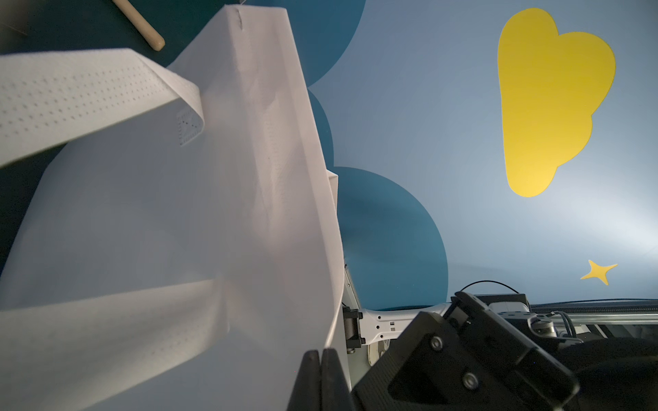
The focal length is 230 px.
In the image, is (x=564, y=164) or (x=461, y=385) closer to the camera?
(x=461, y=385)

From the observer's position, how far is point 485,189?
0.57 meters

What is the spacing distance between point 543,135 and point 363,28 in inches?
17.62

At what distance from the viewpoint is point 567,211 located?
1.734ft

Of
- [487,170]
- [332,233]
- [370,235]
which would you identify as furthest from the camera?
[370,235]

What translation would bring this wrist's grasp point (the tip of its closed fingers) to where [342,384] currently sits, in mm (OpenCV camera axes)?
(5, -2, -22)

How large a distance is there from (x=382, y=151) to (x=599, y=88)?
0.41 metres

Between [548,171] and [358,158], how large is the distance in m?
0.43

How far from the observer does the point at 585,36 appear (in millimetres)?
422

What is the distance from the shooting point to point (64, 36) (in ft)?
0.86

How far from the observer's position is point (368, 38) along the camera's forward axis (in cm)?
52.6

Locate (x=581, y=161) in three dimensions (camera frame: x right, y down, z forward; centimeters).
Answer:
(54.4, -11.9, 48.8)

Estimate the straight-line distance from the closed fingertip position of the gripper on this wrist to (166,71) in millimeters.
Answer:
155

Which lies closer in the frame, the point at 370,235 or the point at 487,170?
the point at 487,170

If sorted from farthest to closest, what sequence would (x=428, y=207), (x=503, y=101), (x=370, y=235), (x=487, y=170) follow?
1. (x=370, y=235)
2. (x=428, y=207)
3. (x=487, y=170)
4. (x=503, y=101)

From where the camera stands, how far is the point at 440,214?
0.63 meters

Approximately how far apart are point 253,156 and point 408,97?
53.6 cm

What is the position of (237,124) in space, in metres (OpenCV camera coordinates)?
(-0.050, -0.051, 0.130)

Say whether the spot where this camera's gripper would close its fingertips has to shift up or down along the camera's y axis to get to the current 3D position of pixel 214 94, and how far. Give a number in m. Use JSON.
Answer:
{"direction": "up", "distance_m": 0.121}

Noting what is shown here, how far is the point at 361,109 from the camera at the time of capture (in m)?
0.59

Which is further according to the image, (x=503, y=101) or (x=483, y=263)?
(x=483, y=263)

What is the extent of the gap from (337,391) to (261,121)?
4.80 inches

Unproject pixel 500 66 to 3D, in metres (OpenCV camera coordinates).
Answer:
(0.361, -0.298, 0.472)

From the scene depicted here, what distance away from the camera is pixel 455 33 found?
47.5cm

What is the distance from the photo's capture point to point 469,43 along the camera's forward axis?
1.557 ft

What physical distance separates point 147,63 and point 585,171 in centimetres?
74.9

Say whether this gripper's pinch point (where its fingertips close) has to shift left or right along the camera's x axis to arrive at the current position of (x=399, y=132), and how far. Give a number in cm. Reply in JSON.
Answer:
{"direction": "right", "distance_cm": 18.8}
